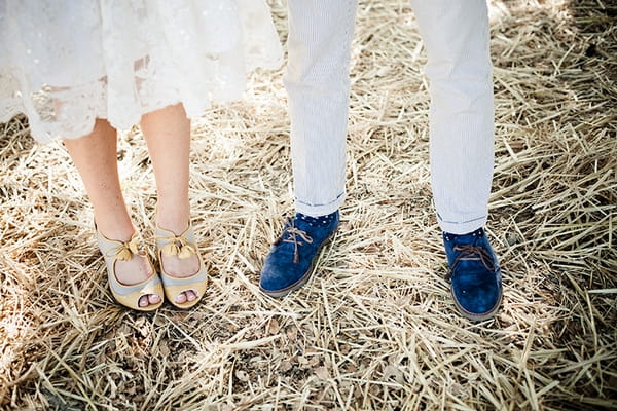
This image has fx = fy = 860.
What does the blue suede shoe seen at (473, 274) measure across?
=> ~11 cm.
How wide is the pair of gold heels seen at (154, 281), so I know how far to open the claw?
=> ~20 cm.
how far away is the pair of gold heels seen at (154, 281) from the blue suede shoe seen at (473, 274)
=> ~63 cm.
